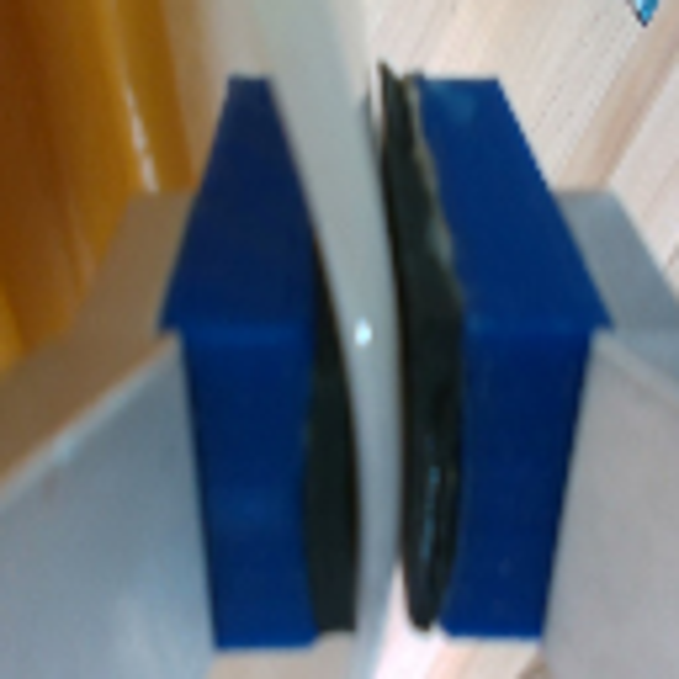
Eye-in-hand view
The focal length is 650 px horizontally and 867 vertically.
1. Give me the depth of the point at x=660, y=103.
A) 168 centimeters B) 83 centimeters C) 20 centimeters D) 41 centimeters
D
2. Based on this photo, what's the distance between the point at x=586, y=82 and the point at x=591, y=61?
A) 2 centimeters B) 1 centimeter
B
3. How far off is the point at x=474, y=61 from whoever took this picture?
A) 37 centimeters B) 79 centimeters C) 170 centimeters
A
